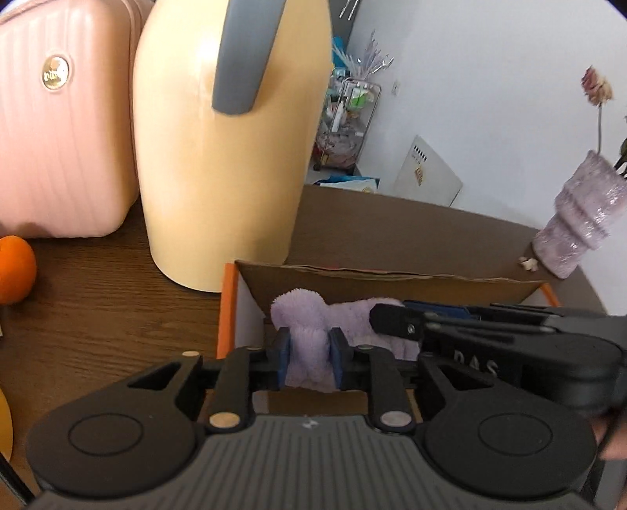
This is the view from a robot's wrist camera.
closer to viewer the open cardboard box located at [392, 283] vs the fluffy lilac towel located at [310, 334]: fluffy lilac towel
depth of point [148, 209] (mm): 199
farther from lens, point [482, 84] or the tall yellow jug located at [231, 149]: point [482, 84]
deeper of point [315, 443] and point [276, 279]: point [276, 279]
camera-to-dark wood table located at [118, 314] distance (mm): 202
foreground pick, point [407, 150] vs point [296, 381]: point [296, 381]
estimated 3D distance, point [482, 84] to the dark wood table located at [118, 314] (mm): 1241
point [303, 246] z-depth (mm): 304
